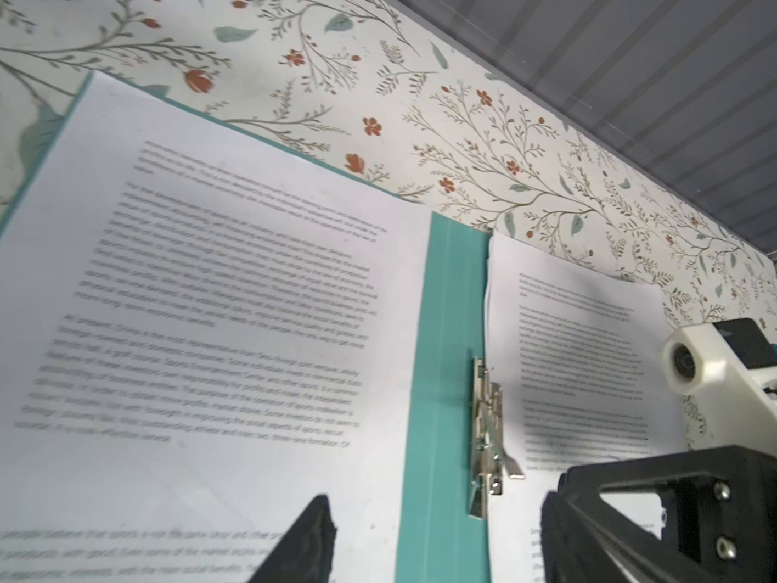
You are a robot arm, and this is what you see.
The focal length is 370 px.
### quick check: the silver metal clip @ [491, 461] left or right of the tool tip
Right.

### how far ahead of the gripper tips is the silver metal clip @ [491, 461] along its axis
11.8 cm.

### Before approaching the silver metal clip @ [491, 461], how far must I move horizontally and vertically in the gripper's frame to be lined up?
Right 4.0 cm; down 11.5 cm.

